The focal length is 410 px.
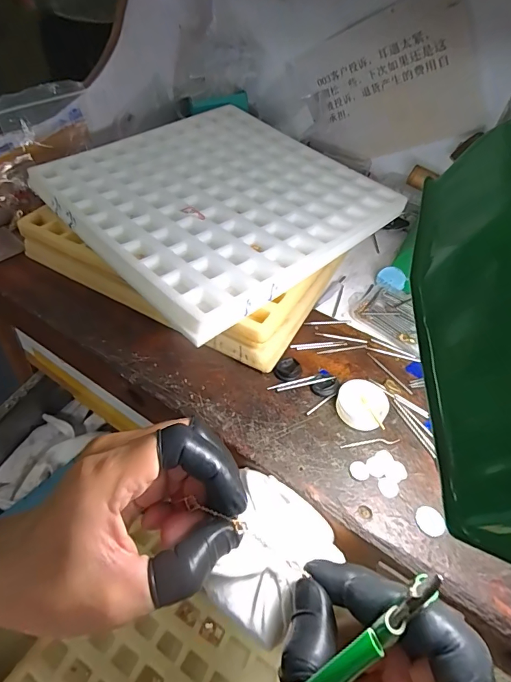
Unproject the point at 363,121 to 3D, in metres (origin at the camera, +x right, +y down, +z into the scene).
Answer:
(0.135, -0.276, 0.478)

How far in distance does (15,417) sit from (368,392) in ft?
1.311

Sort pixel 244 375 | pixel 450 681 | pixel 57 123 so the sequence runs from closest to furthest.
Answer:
pixel 450 681
pixel 244 375
pixel 57 123

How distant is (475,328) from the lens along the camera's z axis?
136 millimetres

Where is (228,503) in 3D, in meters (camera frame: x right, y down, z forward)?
(-0.014, 0.078, 0.215)

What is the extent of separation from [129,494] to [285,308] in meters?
0.162

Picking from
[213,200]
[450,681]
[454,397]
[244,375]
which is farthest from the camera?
[213,200]

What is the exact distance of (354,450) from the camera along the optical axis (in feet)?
0.886

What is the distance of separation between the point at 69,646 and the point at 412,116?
61.2cm

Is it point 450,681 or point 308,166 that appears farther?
point 308,166

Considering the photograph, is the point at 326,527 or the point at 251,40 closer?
the point at 326,527

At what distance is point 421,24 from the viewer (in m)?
0.382

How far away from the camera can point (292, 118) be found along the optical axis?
1.657 feet

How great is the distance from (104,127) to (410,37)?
35.2 cm

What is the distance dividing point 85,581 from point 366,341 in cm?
23.8

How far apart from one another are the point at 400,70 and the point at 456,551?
1.492 ft

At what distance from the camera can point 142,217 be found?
1.066ft

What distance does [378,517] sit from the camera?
24.5 centimetres

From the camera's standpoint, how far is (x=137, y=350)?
30.6cm

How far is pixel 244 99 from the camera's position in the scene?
0.488 metres

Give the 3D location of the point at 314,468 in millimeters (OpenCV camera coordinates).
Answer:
(35, 74, 260)

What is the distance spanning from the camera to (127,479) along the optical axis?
0.200 meters

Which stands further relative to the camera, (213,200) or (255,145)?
(255,145)
